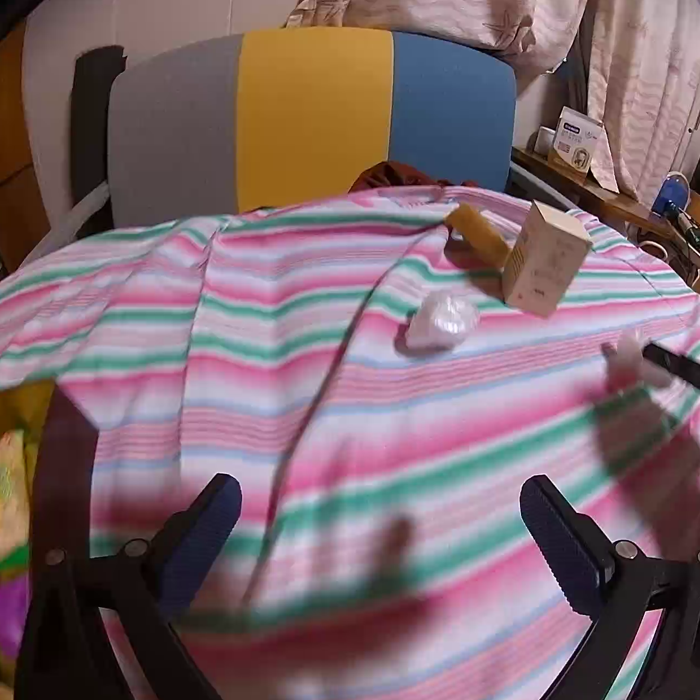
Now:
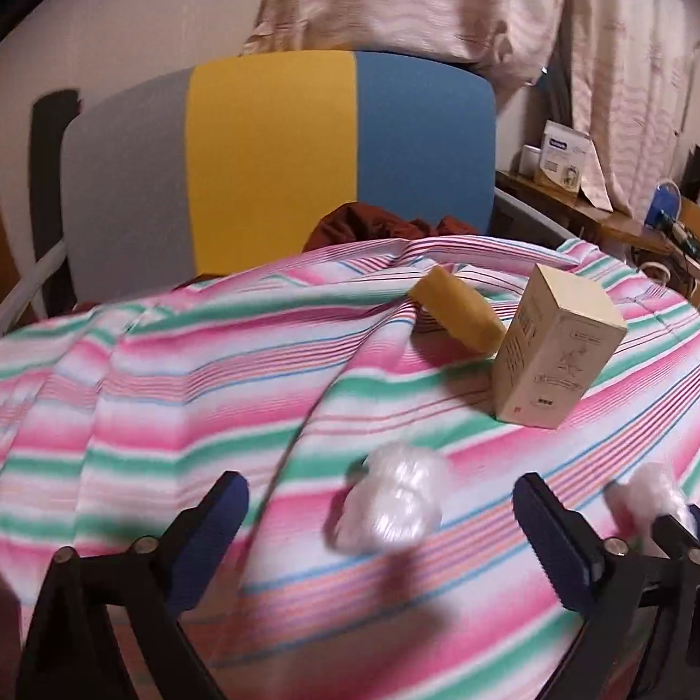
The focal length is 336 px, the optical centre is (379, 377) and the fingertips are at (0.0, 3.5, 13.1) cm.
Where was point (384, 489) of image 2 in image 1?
[440, 304]
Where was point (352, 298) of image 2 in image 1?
[403, 218]
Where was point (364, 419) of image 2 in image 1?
[417, 288]
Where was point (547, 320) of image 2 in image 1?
[538, 231]
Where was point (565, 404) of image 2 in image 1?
[553, 295]
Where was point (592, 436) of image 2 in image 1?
[575, 329]
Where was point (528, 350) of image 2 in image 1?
[527, 252]
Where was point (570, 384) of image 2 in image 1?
[556, 280]
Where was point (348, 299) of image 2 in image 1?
[400, 219]
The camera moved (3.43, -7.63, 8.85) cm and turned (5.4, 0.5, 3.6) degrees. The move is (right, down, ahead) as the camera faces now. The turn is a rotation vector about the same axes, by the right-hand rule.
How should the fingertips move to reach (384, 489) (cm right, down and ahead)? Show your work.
In image 1: (440, 304)
Lens distortion: small
Without the rotation = (440, 304) rotated by (-5.4, -0.5, -3.6) degrees = (432, 333)
Parallax in y = 333 − 489 = -156 px
Pixels from centre = 333 − 377 = -44 px
Depth = (focal length × move down − pixels from centre × move ahead) / parallax = (336 × (-7.63) − (-44) × 8.85) / (-156) = (-2563.68 − (-389.4)) / (-156) = -2174.28 / (-156) = 13.9 cm
Right of the camera ≈ 0.2 cm
Down from the camera ≈ 4.8 cm
Offset = (right, down, depth) − fingertips = (0.2, 4.8, 13.9) − (0.0, 3.5, 13.1) = (0.2, 1.3, 0.8) cm
Would the fingertips close on that exact spot? maybe
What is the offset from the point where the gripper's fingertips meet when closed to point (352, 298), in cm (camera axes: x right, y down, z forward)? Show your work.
In image 1: (403, 218)
Lens distortion: too large to triangulate
Estimated depth ≈ 25.1 cm
Right of the camera ≈ -2.0 cm
Down from the camera ≈ -6.1 cm
Offset = (right, down, depth) − fingertips = (-2.0, -6.1, 25.1) − (0.0, 3.5, 13.1) = (-2.0, -9.6, 12.0) cm
Would the fingertips close on that exact spot? no
